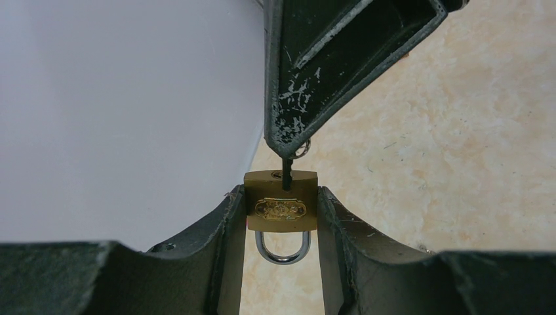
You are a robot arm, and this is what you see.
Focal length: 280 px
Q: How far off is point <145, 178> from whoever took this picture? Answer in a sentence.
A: The depth is 596 mm.
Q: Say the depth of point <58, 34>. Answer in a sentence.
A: The camera is 496 mm from point <58, 34>.
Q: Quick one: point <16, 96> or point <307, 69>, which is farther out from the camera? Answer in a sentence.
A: Point <16, 96> is more distant.
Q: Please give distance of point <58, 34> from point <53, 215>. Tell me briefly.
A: Straight line: 318 mm.
